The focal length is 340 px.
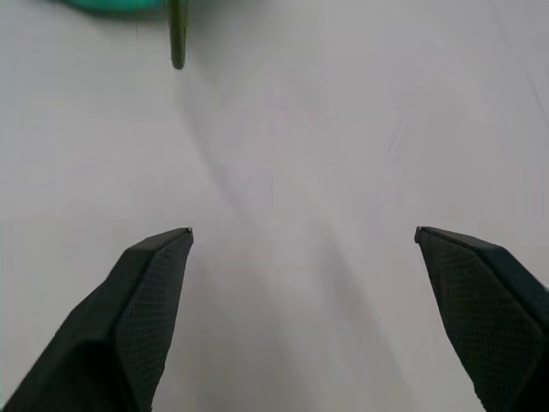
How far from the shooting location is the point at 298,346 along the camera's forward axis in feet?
0.503

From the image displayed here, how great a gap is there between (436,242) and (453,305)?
17 mm

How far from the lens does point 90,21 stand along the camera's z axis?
0.134 meters

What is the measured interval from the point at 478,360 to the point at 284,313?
0.094 meters

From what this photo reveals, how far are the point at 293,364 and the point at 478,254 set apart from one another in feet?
0.336

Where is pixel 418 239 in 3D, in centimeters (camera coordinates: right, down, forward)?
(4.4, 1.0, 10.1)

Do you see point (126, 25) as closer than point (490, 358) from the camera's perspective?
No

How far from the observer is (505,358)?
0.207 feet

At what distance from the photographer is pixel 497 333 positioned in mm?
65

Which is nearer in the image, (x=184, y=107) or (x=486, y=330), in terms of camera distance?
(x=486, y=330)

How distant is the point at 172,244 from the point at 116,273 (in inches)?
0.73

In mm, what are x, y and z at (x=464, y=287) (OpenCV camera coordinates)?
(44, 19, 77)

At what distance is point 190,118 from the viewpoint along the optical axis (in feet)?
0.497

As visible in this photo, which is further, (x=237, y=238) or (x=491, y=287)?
(x=237, y=238)

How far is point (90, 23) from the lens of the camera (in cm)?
13.4

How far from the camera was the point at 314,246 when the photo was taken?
0.565ft

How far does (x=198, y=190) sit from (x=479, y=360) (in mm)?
117

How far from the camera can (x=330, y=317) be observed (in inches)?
6.51

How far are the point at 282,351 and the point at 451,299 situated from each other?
0.087 meters

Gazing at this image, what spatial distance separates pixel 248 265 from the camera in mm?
153

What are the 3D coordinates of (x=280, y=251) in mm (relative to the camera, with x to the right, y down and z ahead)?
(5, 22, 164)
